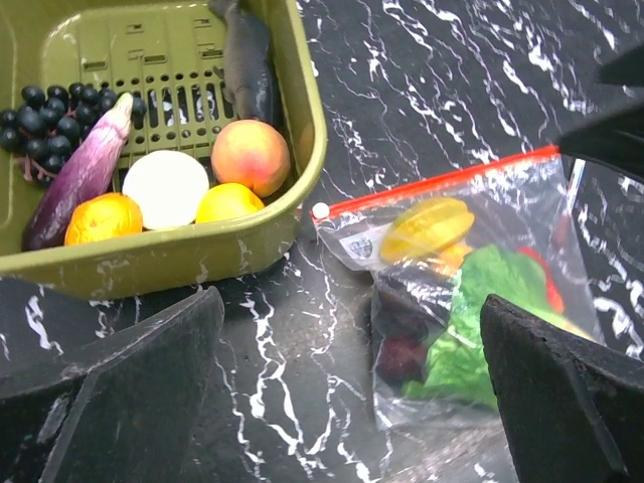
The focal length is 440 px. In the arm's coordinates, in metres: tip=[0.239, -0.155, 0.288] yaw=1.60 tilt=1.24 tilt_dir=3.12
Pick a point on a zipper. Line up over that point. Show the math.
Zipper: at (452, 178)
Spot straight below the gripper: (312, 371)
Error right in the picture ≈ 0.147 m
Error up in the picture ≈ 0.209 m
Picture right, in the arm's axes = (cos(yaw), sin(yaw)) = (cos(1.60), sin(1.60)) = (-0.029, 1.000)
Picture up, in the arm's axes = (-sin(yaw), cos(yaw)) = (-1.000, -0.029)
Move = error right × picture right + error up × picture up = 0.147 × (-0.029, 1.000) + 0.209 × (-1.000, -0.029) = (-0.213, 0.141) m
New position = tip + move = (0.239, -0.155) + (-0.213, 0.141) = (0.026, -0.014) m
Distance to move = √((-0.213)² + 0.141²) = 0.255 m
Already lined up (within 0.02 m)? 0.255 ≥ 0.02, so no
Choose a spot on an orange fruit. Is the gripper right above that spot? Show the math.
Orange fruit: at (106, 216)
Spot straight below the gripper: (312, 371)
Error right in the picture ≈ -0.174 m
Error up in the picture ≈ 0.111 m
Picture right, in the arm's axes = (cos(yaw), sin(yaw)) = (cos(1.60), sin(1.60)) = (-0.029, 1.000)
Picture up, in the arm's axes = (-sin(yaw), cos(yaw)) = (-1.000, -0.029)
Move = error right × picture right + error up × picture up = -0.174 × (-0.029, 1.000) + 0.111 × (-1.000, -0.029) = (-0.106, -0.177) m
New position = tip + move = (0.239, -0.155) + (-0.106, -0.177) = (0.133, -0.332) m
Distance to move = √((-0.106)² + (-0.177)²) = 0.206 m
Lined up (within 0.02 m)? 0.206 ≥ 0.02, so no
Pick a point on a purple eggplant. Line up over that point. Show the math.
Purple eggplant: at (82, 181)
Spot straight below the gripper: (312, 371)
Error right in the picture ≈ -0.211 m
Error up in the picture ≈ 0.152 m
Picture right, in the arm's axes = (cos(yaw), sin(yaw)) = (cos(1.60), sin(1.60)) = (-0.029, 1.000)
Picture up, in the arm's axes = (-sin(yaw), cos(yaw)) = (-1.000, -0.029)
Move = error right × picture right + error up × picture up = -0.211 × (-0.029, 1.000) + 0.152 × (-1.000, -0.029) = (-0.146, -0.215) m
New position = tip + move = (0.239, -0.155) + (-0.146, -0.215) = (0.093, -0.370) m
Distance to move = √((-0.146)² + (-0.215)²) = 0.260 m
Already lined up (within 0.02 m)? 0.260 ≥ 0.02, so no
